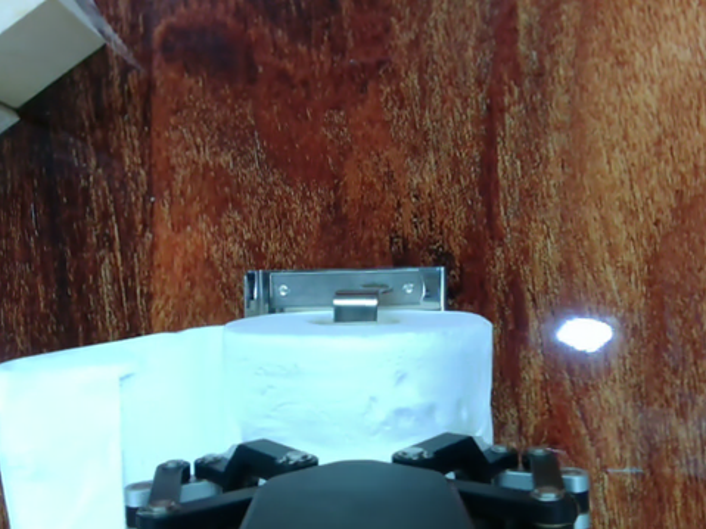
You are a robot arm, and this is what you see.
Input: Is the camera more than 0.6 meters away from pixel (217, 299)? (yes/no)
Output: No
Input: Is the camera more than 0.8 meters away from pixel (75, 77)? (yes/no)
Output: No
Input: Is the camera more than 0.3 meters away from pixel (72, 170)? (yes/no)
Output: Yes
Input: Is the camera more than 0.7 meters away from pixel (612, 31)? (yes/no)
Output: No
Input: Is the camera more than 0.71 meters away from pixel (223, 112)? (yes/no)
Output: No
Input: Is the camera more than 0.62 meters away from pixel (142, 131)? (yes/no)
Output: No
